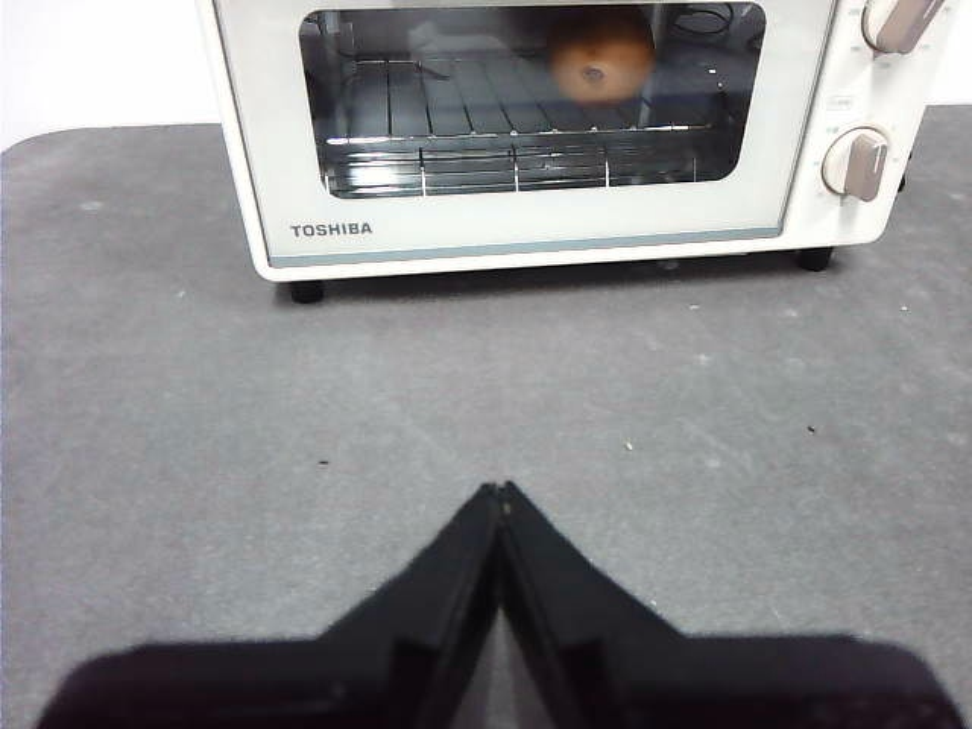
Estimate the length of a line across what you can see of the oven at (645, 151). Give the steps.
True size ~ 35.6 cm
Edges: (228, 151), (910, 151)
Size in the image = 910 - 228 = 682 px
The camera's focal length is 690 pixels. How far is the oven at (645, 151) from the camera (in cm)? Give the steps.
Depth = focal length * true size / size in the image = 690 * 35.6 / 682 = 36.0 cm
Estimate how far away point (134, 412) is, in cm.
32.7
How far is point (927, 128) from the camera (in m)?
0.688
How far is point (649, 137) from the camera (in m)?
0.366
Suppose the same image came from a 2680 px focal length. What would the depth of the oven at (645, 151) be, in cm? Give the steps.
Depth = focal length * true size / size in the image = 2680 * 35.6 / 682 = 139.9 cm
